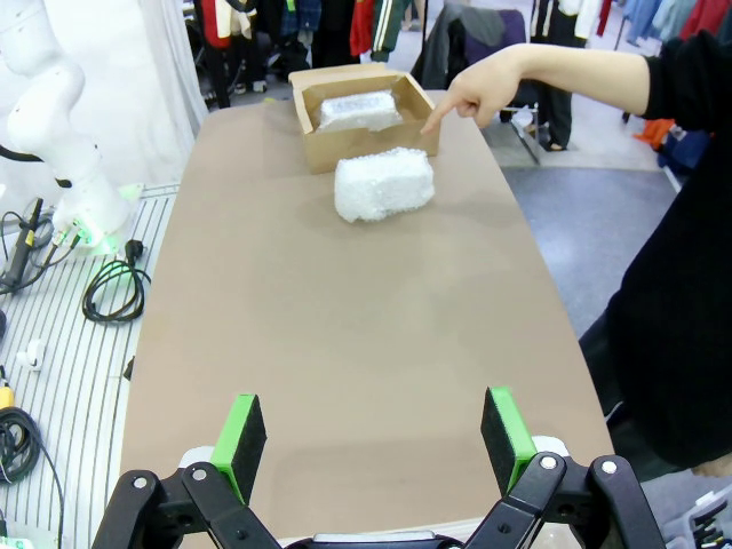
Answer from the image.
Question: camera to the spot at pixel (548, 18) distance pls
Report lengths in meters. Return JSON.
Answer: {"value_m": 1.770}

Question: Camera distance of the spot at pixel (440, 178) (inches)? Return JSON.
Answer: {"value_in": 27.8}

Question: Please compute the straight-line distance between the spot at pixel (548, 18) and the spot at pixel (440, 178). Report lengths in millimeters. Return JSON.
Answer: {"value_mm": 1838}

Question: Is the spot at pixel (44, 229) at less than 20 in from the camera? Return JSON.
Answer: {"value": false}

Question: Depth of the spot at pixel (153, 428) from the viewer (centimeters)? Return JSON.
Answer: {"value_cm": 44.4}

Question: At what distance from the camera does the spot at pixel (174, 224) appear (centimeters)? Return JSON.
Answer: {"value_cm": 65.6}

